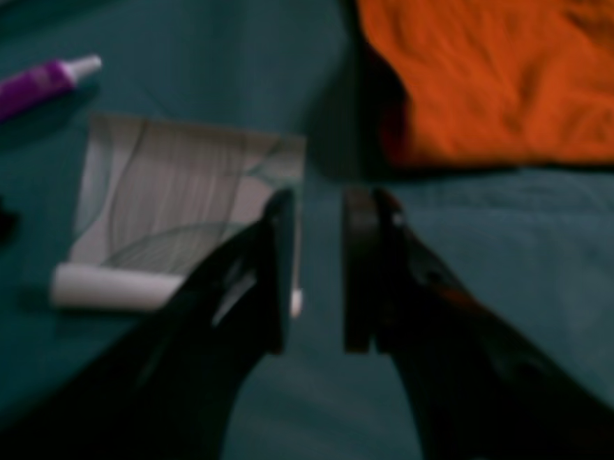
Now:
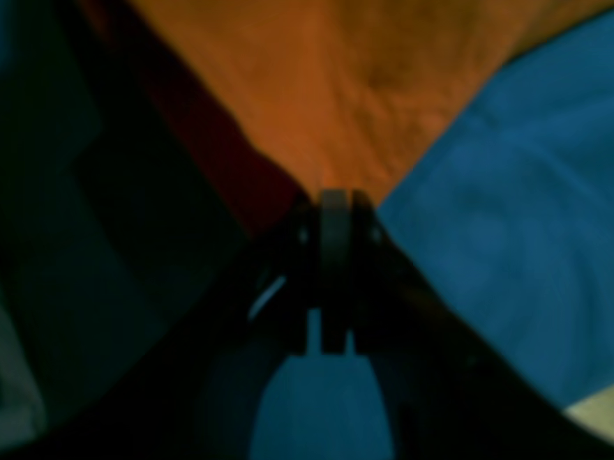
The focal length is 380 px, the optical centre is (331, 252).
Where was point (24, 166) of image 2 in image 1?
[327, 131]
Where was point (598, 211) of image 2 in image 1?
out of view
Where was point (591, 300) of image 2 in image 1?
out of view
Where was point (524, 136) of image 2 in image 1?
out of view
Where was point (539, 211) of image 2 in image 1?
out of view
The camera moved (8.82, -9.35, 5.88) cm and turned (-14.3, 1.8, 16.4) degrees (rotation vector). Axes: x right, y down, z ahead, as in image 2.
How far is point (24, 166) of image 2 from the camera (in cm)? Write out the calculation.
In image 1: (327, 131)
Lens distortion: small
Without the rotation = (327, 131) rotated by (14.3, -1.8, -16.4) degrees = (261, 25)
Parallax in x = 261 − 24 = 237 px
Pixels from centre = 261 − 331 = -70 px
Depth = (focal length × move right − pixels from centre × move ahead) ÷ parallax = (380 × 8.82 − (-70) × 5.88) ÷ 237 = (3351.6 − (-411.6)) ÷ 237 = 3763.2 ÷ 237 = 15.9 cm
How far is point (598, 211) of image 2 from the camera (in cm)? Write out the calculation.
In image 1: out of view, so can't triangulate
Depth ≈ 21.9 cm
